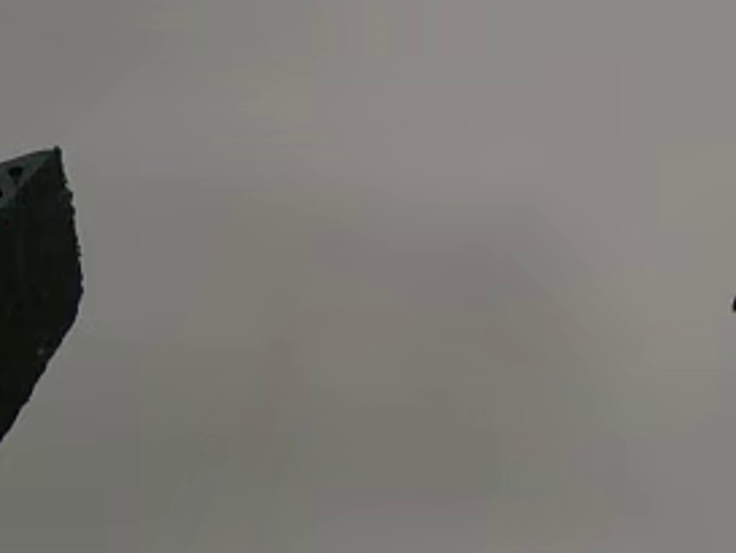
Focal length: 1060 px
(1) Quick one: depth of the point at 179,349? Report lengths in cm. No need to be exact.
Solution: 31
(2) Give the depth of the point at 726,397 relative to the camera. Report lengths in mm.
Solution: 287
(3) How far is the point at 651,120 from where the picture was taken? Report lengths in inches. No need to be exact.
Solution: 13
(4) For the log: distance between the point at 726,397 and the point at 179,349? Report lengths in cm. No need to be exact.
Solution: 15
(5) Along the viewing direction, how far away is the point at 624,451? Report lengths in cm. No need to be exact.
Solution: 28
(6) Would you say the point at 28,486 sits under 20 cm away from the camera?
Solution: No.
